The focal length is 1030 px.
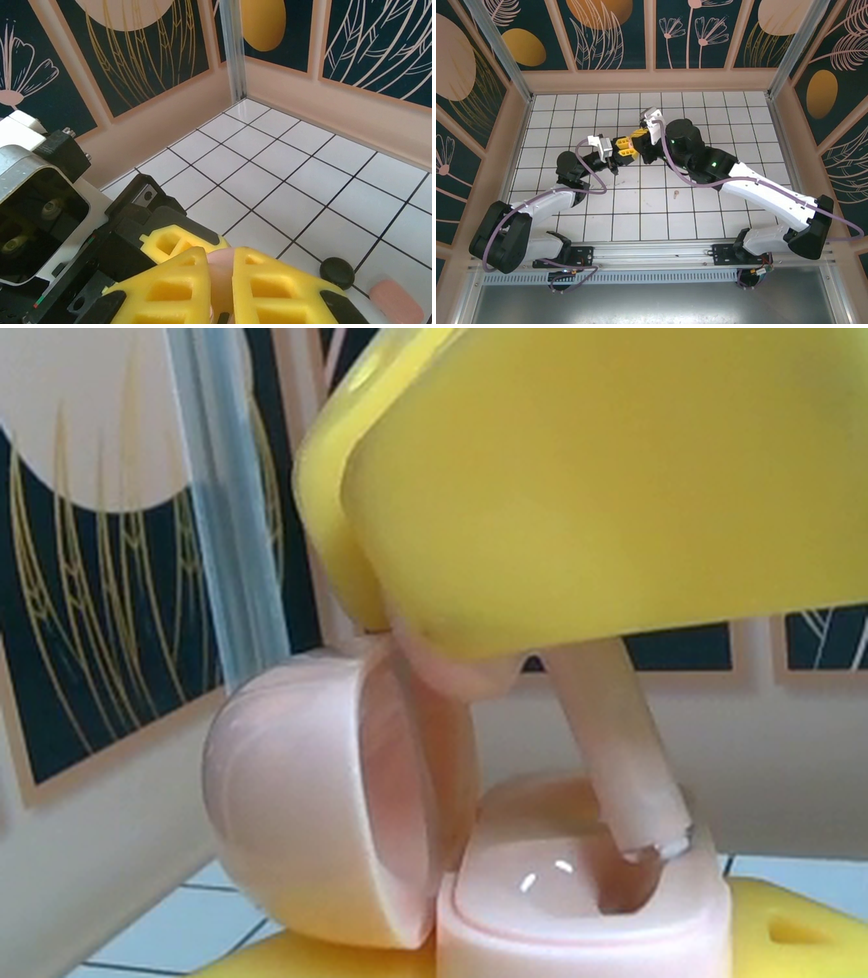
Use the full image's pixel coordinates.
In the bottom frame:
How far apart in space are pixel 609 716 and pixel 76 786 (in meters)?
0.747

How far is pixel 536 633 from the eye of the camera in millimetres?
64

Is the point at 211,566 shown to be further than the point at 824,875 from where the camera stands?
Yes

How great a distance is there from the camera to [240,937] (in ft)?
2.388

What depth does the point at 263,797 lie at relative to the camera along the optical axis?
0.073m

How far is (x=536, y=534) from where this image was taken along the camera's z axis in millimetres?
63

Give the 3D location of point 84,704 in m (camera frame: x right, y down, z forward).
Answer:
(-0.246, 0.034, 0.775)

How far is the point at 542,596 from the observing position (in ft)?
0.208

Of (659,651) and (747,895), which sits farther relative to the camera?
(659,651)

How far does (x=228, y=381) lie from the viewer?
0.853 metres

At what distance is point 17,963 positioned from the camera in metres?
0.725

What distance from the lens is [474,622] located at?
6.4 cm

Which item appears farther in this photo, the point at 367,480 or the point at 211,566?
the point at 211,566

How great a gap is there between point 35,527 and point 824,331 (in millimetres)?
738

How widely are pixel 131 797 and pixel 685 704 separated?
424mm

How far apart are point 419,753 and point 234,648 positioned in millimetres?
846

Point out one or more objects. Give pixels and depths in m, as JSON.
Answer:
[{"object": "pale peach earbud", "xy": [612, 750], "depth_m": 0.075}, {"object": "round lid", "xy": [323, 802], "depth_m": 0.071}]

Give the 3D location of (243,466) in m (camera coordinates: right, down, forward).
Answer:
(-0.157, -0.156, 0.872)
